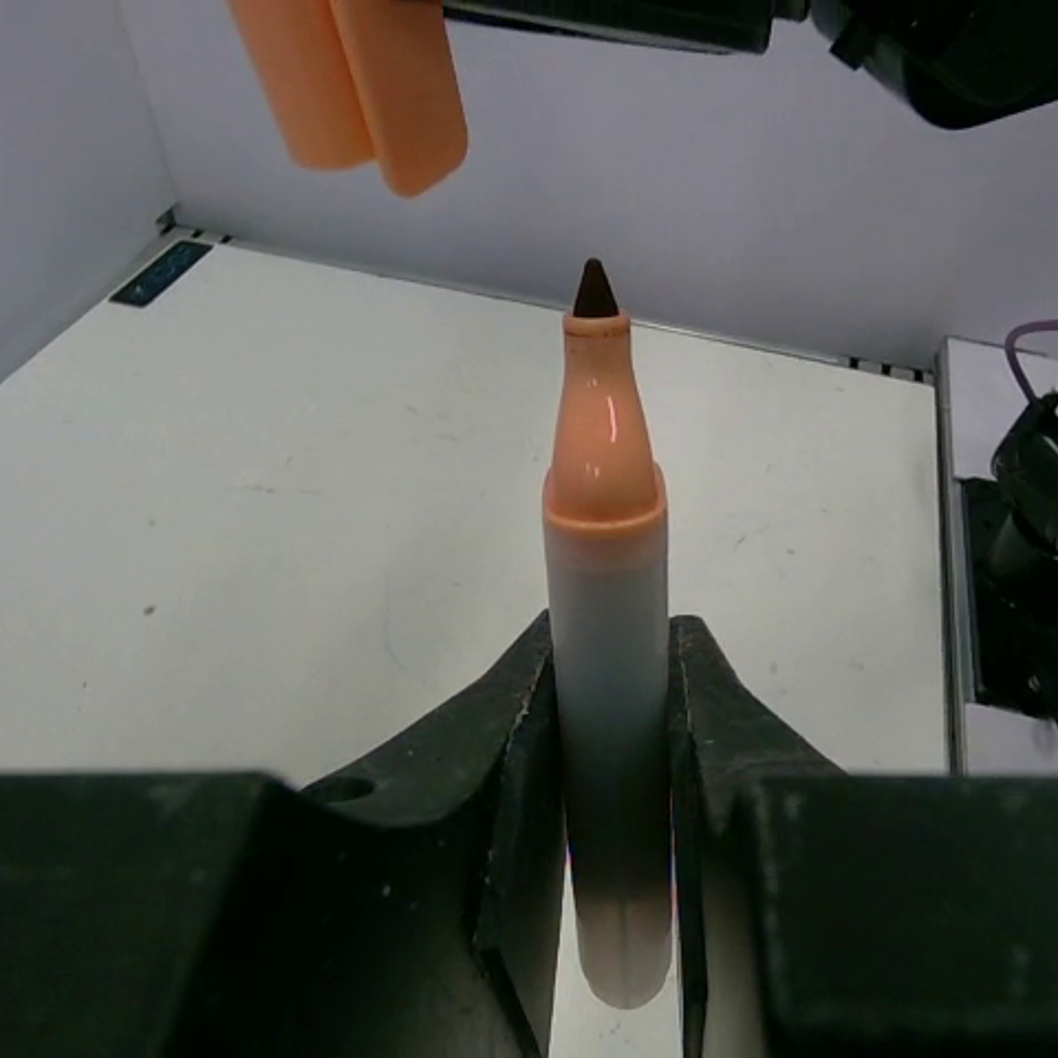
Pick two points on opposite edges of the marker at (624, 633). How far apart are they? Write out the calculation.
Physical span ≈ 1.4 cm
Edge pixels: (554, 637), (666, 632)
Apparent span = √((666 − 554)² + (637 − 632)²) = 112 px
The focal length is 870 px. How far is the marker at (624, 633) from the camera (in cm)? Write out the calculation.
Distance = focal length × physical span / apparent span = 870 × 1.4 / 112 = 10.9 cm
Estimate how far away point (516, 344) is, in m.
0.726
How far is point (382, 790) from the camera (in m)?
0.074
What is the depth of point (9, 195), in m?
0.651
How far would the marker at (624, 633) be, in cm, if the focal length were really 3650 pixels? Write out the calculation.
Distance = focal length × physical span / apparent span = 3650 × 1.4 / 112 = 45.6 cm
